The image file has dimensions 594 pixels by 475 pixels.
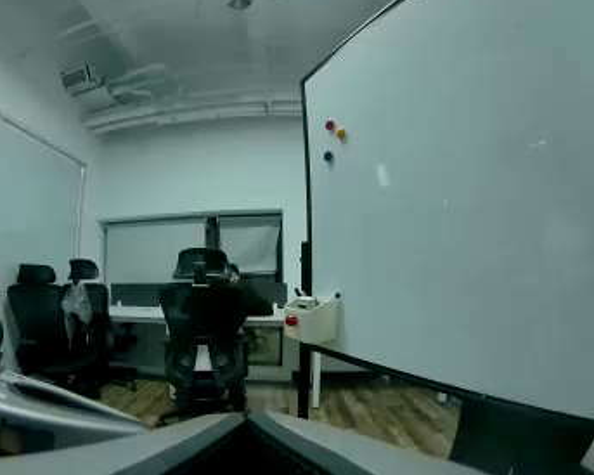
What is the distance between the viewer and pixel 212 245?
2.679 m

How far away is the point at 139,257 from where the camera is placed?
2.556 m

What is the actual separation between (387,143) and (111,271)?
3.031 meters

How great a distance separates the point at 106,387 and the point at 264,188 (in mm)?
2506

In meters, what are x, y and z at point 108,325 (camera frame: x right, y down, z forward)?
(-1.600, 0.702, 1.765)

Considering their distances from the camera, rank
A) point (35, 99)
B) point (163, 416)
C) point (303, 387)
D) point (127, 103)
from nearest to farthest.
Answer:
point (303, 387) → point (163, 416) → point (35, 99) → point (127, 103)

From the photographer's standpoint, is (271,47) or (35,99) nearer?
(35,99)

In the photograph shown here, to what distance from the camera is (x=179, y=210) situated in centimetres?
256.9

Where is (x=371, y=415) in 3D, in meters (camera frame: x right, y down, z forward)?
(0.633, 1.341, 1.733)

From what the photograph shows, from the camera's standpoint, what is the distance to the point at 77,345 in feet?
5.261

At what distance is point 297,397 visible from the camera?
2009 millimetres

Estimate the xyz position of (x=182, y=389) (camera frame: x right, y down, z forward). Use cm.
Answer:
(-64.7, 86.9, 123.8)

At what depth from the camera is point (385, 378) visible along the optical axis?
97.52 inches

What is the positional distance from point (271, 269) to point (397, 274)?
2296mm

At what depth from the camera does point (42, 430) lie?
63 mm

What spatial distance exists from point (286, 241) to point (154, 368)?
1.902 meters

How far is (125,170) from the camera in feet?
8.379

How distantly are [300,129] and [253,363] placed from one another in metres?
2.576

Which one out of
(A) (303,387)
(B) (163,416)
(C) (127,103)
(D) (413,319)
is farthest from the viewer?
(C) (127,103)

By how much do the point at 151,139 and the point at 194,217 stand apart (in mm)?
1048

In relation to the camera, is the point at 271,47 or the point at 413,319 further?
the point at 271,47

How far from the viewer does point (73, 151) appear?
2.090 m

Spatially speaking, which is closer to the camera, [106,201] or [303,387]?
[303,387]
